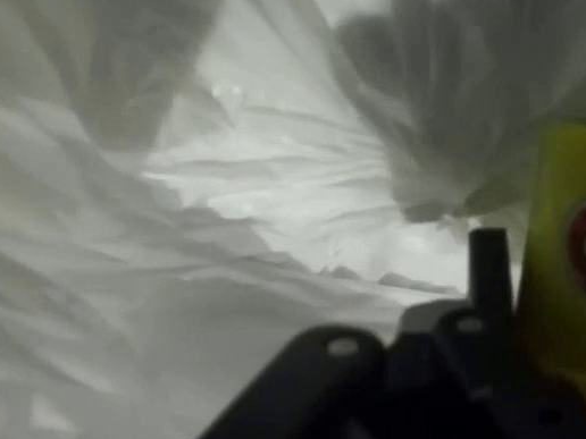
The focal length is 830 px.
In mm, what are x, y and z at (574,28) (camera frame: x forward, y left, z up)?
(148, -52, 36)

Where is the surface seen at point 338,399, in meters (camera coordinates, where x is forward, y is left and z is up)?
(0.109, -0.006, -0.023)

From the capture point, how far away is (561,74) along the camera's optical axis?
0.513 feet

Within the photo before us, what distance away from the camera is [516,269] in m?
0.18

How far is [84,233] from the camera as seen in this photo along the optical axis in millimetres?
196

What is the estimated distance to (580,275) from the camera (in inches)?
5.48

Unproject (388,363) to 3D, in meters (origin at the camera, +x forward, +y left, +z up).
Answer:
(0.123, -0.014, -0.021)

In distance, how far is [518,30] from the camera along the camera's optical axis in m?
0.15

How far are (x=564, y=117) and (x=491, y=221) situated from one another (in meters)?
0.03

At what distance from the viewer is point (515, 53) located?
0.510ft

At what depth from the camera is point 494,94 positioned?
0.538ft

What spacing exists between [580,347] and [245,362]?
0.09m

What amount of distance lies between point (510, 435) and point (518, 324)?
0.06m

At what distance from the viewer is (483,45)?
156mm

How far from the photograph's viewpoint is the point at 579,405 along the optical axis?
0.312 feet
